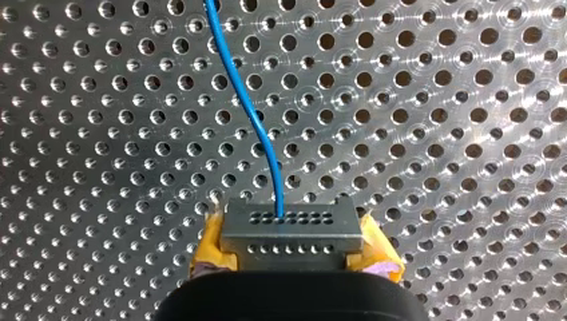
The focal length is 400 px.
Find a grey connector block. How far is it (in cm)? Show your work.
Position in the image: (304, 241)
Endpoints: (222, 233), (361, 233)
Apparent size = 361 - 222 = 139 px
Physical size ≈ 4.3 cm
Depth = focal length × physical size / apparent size = 400 × 4.3 / 139 = 12.4 cm
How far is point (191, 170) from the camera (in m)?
0.25
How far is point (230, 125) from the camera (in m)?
0.24
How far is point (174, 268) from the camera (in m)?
0.28
